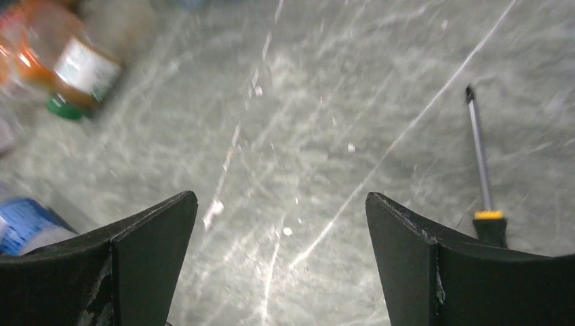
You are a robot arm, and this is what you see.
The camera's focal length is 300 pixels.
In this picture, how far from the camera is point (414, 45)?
roughly 0.255 meters
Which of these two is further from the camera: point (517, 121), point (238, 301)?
point (238, 301)
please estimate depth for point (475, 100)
roughly 0.232 meters
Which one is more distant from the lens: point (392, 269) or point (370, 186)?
point (370, 186)
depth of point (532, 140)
roughly 0.216 meters
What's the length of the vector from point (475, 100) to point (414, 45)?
roughly 0.069 meters
